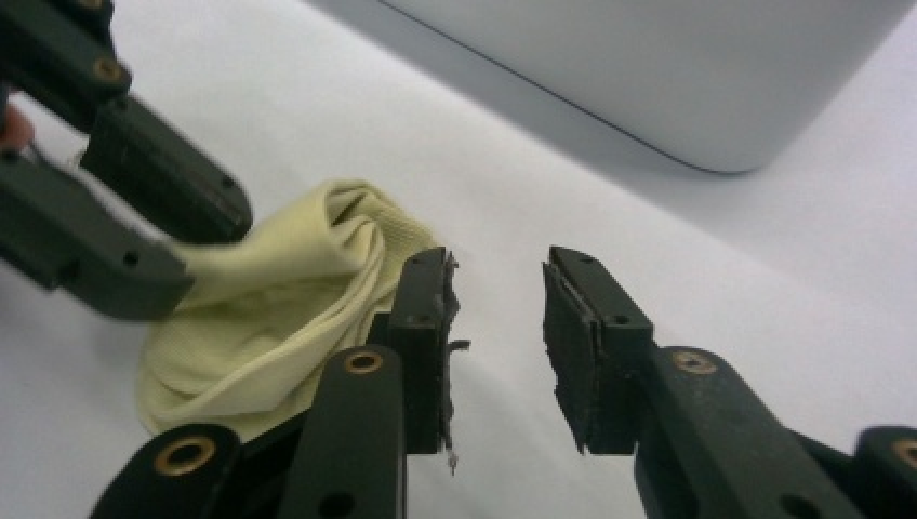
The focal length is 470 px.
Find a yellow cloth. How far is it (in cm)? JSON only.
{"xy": [323, 249], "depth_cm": 10.9}
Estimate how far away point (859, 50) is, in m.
0.14
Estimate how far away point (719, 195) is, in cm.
18.1
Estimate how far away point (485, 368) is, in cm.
14.4
